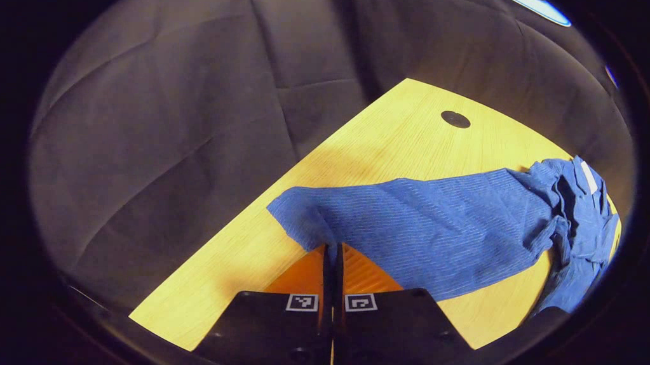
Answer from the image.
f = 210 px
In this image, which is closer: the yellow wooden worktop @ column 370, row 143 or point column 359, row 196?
point column 359, row 196
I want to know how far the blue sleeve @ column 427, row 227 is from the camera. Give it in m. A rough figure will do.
about 0.18 m
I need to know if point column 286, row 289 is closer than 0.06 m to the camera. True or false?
false
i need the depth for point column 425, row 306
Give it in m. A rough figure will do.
about 0.06 m
